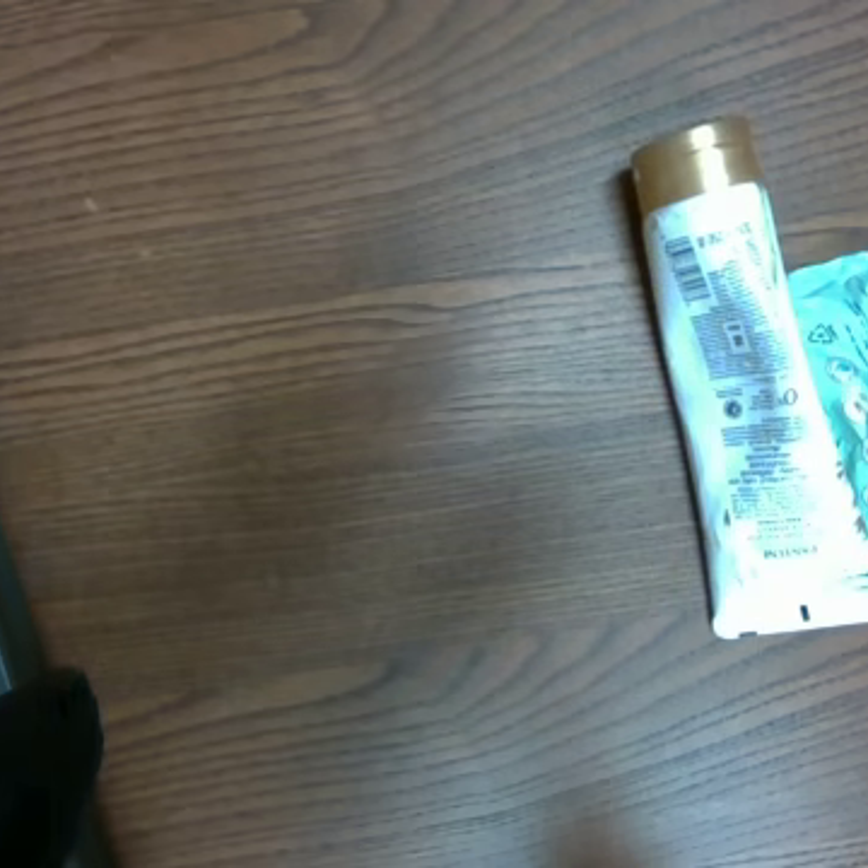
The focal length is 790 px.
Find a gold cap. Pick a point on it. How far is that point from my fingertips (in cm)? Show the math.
Where the fingertips would meet: at (490, 713), depth: about 9.5 cm
Gold cap: at (690, 165), depth: about 29.6 cm
Forward = object depth - fingertip depth = 29.6 - 9.5 = 20.1 cm
Right of the fingertips: about 7.4 cm
Down from the fingertips: about -13.6 cm
Total distance = sqrt(forward^2 + right^2 + down^2) = sqrt(20.1^2 + 7.4^2 + (-13.6)^2) = 25.4 cm
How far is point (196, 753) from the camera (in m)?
0.35
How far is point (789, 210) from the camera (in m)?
0.34
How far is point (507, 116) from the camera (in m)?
0.33
